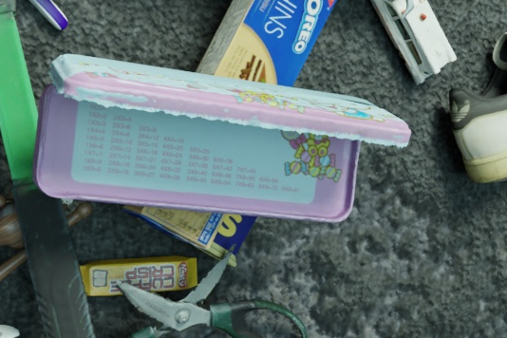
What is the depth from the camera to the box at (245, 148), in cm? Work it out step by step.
Edges: (38, 108), (409, 141)
True size across the line of sight ≈ 22.1 cm
Apparent size = √((409 - 38)² + (141 - 108)²) = 372 px
Focal length ≈ 870 px
Depth = focal length × true size / apparent size = 870 × 22.1 / 372 = 51.7 cm
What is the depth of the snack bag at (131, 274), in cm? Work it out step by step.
Edges: (82, 279), (197, 271)
True size across the line of sight ≈ 8.8 cm
Apparent size = √((197 - 82)² + (279 - 271)²) = 115 px
Depth = focal length × true size / apparent size = 870 × 8.8 / 115 = 66.6 cm
